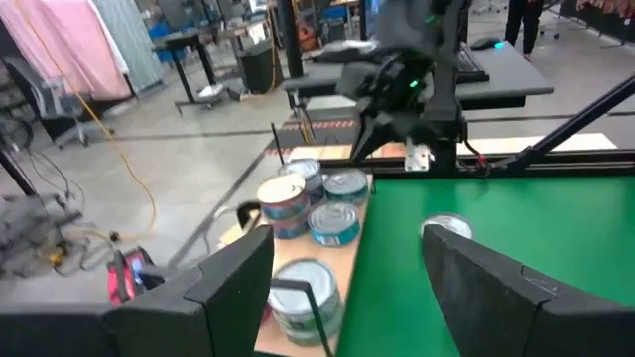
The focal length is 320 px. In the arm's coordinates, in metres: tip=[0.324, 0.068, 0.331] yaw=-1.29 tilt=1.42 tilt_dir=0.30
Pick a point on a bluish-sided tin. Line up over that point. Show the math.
Bluish-sided tin: pixel (333, 221)
Spot straight below the gripper: below the picture
Offset right in the picture ≈ -0.030 m
Offset up in the picture ≈ 0.343 m
Picture right, in the arm's axes = (cos(yaw), sin(yaw)) = (cos(-1.29), sin(-1.29)) = (0.277, -0.961)
Picture up, in the arm's axes = (-sin(yaw), cos(yaw)) = (0.961, 0.277)
Move = offset right * picture right + offset up * picture up = -0.030 * (0.277, -0.961) + 0.343 * (0.961, 0.277) = (0.321, 0.124) m
Target = tip + move = (0.324, 0.068) + (0.321, 0.124) = (0.645, 0.192) m
Length of the move = sqrt(0.321^2 + 0.124^2) = 0.344 m
Already lined up (within 0.02 m)? 0.344 >= 0.02, so no
